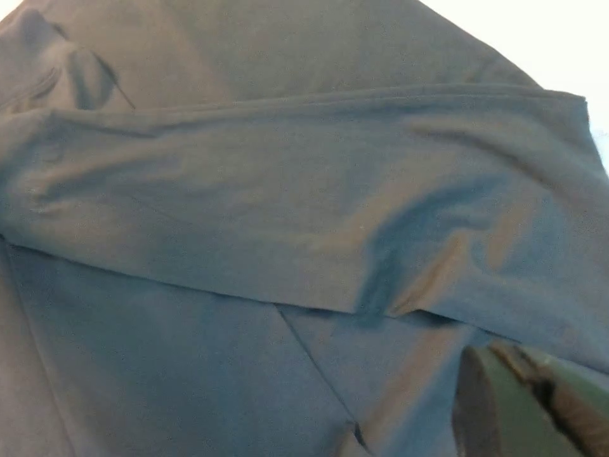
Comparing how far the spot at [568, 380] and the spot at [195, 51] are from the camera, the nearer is the spot at [568, 380].
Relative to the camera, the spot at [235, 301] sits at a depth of 16.0 inches.
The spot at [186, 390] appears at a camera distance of 15.6 inches.
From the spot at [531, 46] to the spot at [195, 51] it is 10.1 inches.
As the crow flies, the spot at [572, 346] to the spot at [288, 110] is 10.3 inches.
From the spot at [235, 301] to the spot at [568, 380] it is 12.8 inches.
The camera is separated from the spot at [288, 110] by 17.2 inches.
